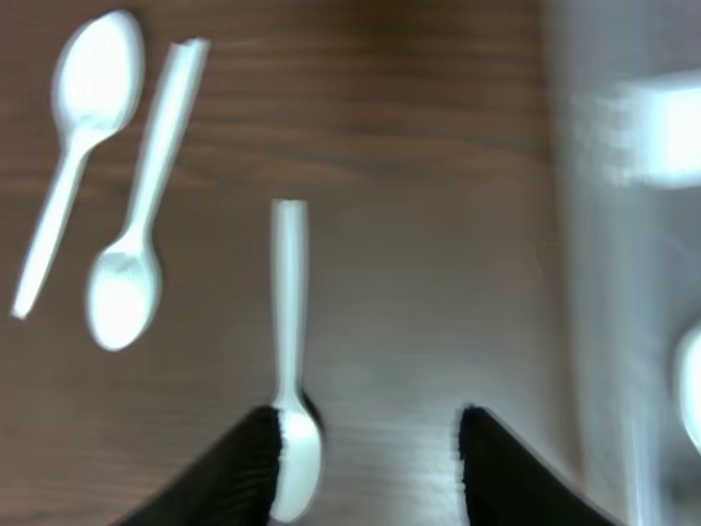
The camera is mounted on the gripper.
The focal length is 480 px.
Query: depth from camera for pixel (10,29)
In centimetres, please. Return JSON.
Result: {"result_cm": 24.7}
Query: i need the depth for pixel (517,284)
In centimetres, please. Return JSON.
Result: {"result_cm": 23.7}
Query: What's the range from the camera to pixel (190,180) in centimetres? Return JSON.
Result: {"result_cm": 24.7}
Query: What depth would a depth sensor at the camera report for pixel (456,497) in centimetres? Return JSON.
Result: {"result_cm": 25.5}
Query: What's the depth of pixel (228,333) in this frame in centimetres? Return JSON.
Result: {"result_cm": 25.7}
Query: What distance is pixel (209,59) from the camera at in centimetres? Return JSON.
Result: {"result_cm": 23.8}
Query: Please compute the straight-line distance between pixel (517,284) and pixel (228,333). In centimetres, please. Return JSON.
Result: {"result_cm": 15.3}
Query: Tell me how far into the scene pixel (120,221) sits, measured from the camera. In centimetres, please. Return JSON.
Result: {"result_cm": 25.4}
